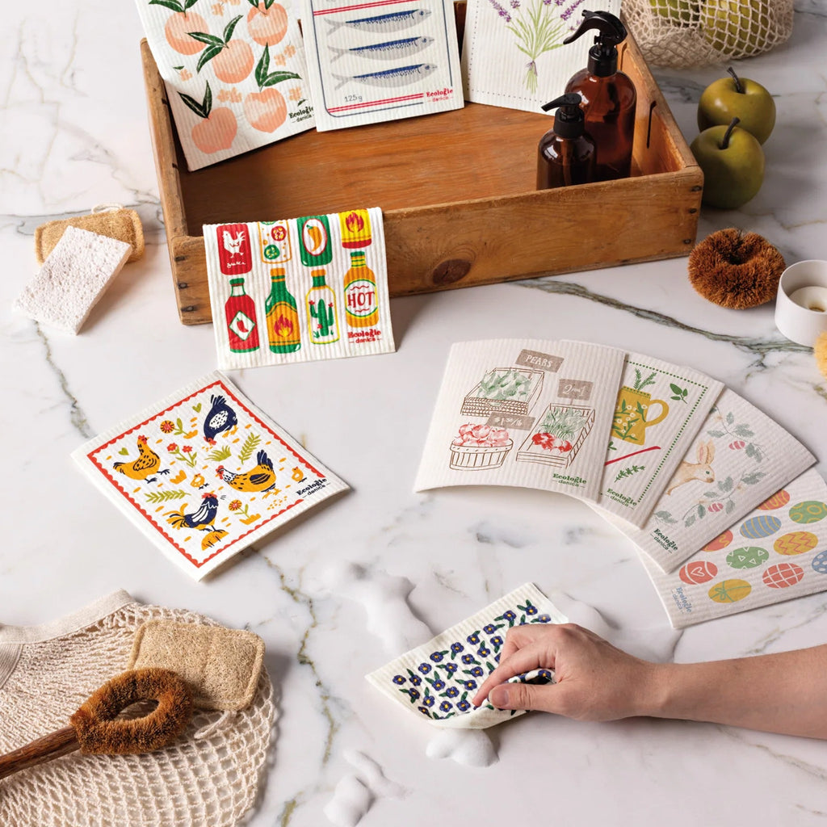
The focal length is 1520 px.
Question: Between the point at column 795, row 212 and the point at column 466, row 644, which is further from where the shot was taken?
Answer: the point at column 795, row 212

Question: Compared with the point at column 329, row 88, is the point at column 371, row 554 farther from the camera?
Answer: no

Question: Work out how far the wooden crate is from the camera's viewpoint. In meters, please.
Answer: 1.50 meters

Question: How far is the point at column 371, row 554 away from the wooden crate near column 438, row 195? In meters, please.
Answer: 0.44 meters

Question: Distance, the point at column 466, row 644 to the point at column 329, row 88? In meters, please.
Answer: 0.66 meters

